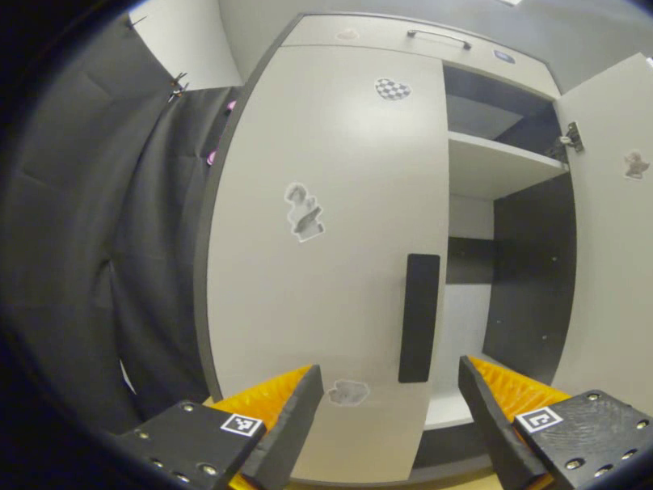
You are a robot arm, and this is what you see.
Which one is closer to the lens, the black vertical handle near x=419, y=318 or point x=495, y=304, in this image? The black vertical handle near x=419, y=318
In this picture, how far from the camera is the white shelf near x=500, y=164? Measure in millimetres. About 312 mm
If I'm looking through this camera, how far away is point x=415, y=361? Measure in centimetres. About 21.7 cm
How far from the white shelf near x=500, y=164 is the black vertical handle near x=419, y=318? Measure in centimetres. About 29.8 cm
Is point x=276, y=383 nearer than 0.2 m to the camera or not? Yes
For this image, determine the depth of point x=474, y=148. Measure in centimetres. About 27.7 cm
